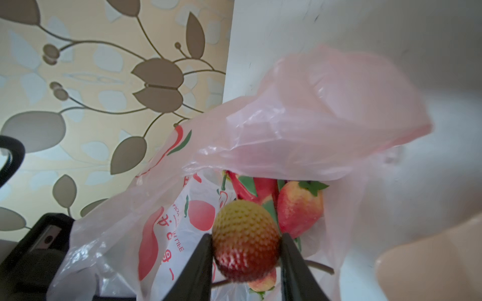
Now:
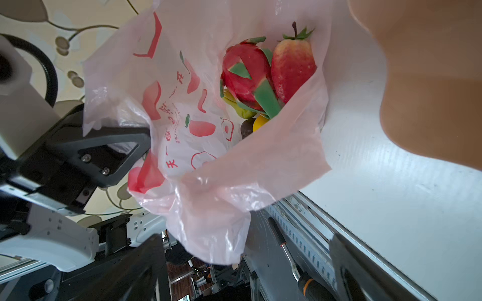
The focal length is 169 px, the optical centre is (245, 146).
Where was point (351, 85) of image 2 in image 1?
[351, 253]
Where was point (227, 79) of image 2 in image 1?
[232, 179]
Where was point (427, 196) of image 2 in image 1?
out of view
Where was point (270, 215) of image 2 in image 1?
hidden
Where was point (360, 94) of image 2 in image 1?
[357, 268]
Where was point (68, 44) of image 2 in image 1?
[59, 54]
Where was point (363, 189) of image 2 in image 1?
out of view
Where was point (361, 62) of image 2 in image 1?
[366, 245]
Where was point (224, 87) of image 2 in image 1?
[227, 177]
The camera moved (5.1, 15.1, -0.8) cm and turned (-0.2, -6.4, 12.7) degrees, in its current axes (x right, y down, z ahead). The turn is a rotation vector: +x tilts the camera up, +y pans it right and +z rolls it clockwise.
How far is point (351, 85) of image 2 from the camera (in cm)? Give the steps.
Same point in image 1: (351, 253)
Lens distortion: small, but non-square pixels can throw off triangulation
Estimated depth ≈ 19.3 cm
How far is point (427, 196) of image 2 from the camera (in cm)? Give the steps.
Same point in image 1: out of view, so can't triangulate
Estimated depth ≈ 15.5 cm
